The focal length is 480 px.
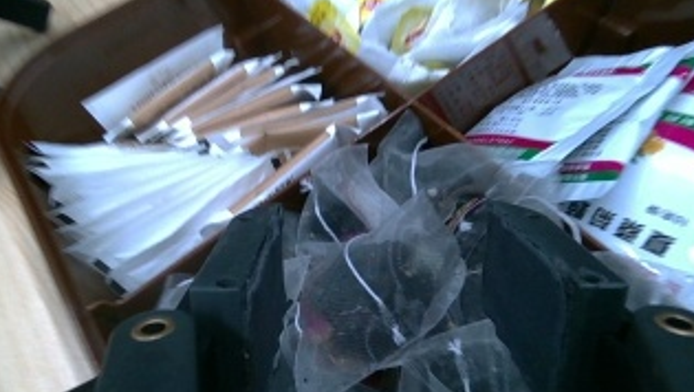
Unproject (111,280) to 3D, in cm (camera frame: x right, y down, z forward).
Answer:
(-7.4, 2.7, 14.8)

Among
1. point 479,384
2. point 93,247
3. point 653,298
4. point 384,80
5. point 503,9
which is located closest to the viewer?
point 653,298

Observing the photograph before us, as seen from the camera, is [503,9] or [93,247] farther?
[503,9]

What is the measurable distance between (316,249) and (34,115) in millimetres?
137

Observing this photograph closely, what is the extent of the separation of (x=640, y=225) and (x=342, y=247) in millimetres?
94

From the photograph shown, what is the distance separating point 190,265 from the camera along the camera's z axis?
0.486 ft

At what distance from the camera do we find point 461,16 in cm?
20.4

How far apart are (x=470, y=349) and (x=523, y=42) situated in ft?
0.43

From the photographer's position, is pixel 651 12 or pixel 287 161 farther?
pixel 651 12

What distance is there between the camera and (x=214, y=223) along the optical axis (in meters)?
0.15

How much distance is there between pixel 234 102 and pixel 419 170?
9.5 cm

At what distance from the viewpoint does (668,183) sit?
153 millimetres

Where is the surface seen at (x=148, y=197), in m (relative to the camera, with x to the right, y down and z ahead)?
(-0.067, 0.000, 0.161)

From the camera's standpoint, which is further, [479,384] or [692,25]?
[692,25]

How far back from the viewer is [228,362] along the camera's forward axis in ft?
0.23

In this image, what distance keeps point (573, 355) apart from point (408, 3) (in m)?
0.17

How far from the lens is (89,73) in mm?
210

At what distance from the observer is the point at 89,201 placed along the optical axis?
16.4 cm

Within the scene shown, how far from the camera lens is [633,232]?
0.15 meters

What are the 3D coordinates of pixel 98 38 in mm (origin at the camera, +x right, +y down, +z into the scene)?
(-108, -68, 207)

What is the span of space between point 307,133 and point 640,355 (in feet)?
0.41

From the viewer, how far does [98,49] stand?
8.22 inches

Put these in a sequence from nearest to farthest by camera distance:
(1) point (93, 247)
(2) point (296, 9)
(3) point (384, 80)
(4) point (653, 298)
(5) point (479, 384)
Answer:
(4) point (653, 298), (5) point (479, 384), (1) point (93, 247), (3) point (384, 80), (2) point (296, 9)
